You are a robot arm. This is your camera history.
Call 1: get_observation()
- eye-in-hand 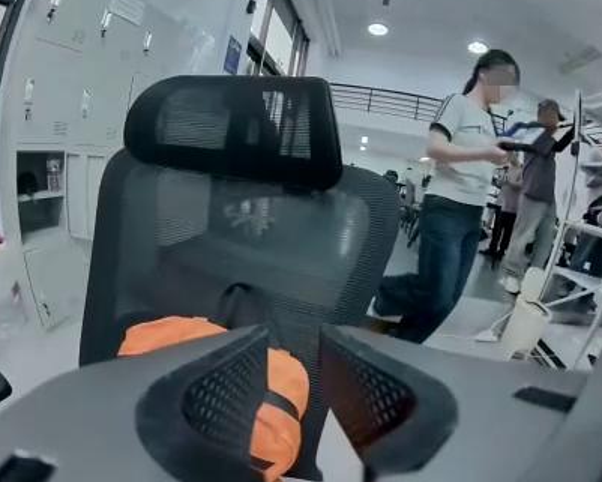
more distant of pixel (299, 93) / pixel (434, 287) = pixel (434, 287)
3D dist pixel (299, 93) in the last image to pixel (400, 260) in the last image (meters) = 2.293
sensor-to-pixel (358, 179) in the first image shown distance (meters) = 0.312
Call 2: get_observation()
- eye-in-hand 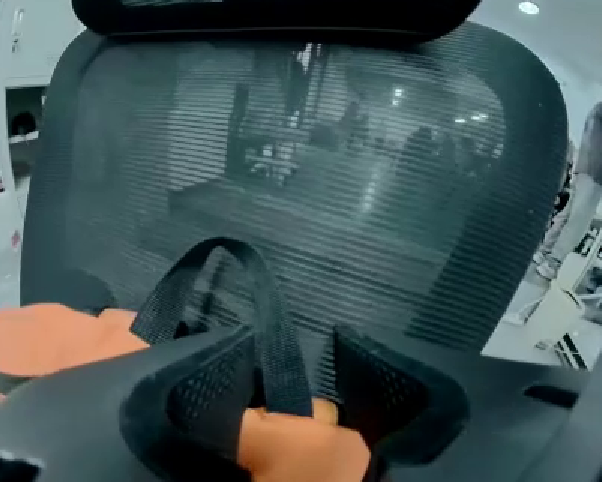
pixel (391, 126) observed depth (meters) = 0.122
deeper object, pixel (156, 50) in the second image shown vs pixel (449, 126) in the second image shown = pixel (156, 50) in the second image shown
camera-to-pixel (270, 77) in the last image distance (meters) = 0.131
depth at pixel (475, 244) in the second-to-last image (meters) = 0.920
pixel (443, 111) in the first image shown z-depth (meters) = 0.755
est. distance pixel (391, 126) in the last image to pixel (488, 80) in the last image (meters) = 0.085
